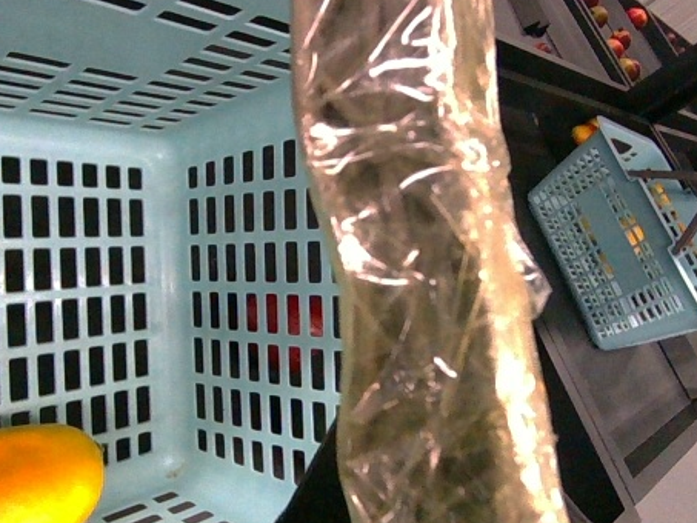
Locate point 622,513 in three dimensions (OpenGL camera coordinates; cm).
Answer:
(31.8, -29.2, -71.1)

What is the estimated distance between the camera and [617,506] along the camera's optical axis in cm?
72.0

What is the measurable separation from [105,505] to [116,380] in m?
0.063

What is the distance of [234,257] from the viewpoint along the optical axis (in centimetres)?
32.4

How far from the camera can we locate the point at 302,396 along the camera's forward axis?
29.7 cm

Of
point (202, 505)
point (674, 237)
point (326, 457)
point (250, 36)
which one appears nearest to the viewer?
point (326, 457)

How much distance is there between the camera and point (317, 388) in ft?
0.970

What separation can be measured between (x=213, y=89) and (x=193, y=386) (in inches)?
6.59

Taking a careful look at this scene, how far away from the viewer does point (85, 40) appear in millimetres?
214

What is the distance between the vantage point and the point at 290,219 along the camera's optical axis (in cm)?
29.2

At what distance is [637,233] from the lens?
949 mm

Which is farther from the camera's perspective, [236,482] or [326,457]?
[236,482]

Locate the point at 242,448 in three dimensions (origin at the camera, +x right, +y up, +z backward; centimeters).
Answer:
(-5.6, -9.9, -32.5)

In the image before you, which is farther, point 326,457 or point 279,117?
point 279,117

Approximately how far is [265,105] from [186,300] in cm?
12.3

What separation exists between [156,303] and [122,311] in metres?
0.021

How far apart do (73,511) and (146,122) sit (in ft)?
0.630

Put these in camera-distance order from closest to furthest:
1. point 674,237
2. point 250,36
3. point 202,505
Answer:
point 250,36 < point 202,505 < point 674,237

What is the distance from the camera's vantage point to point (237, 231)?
324 millimetres

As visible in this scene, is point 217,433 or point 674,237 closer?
point 217,433

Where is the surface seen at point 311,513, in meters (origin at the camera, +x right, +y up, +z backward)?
(-0.004, -0.026, -0.064)

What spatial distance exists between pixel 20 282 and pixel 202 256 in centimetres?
9.1

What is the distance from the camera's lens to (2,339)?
0.289m
